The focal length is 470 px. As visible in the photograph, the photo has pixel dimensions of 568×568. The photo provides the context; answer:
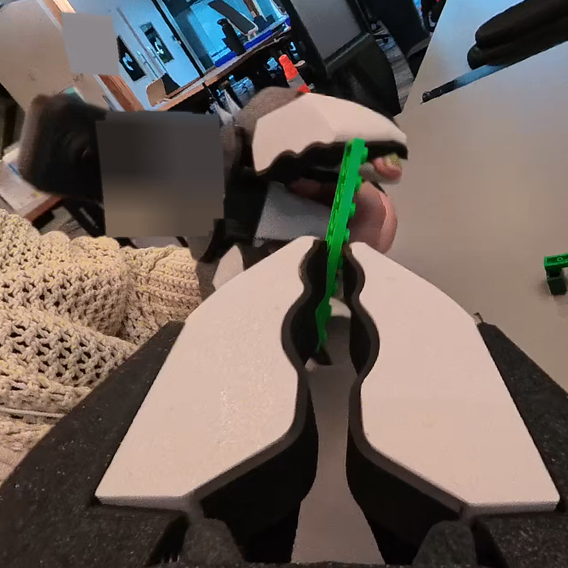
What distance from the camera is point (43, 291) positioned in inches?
13.04

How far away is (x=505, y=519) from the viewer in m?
0.059

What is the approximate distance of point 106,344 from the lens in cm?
33.2

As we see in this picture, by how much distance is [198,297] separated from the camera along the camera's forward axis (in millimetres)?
378

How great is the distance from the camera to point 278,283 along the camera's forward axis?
106mm

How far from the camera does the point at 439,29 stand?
1.055 meters
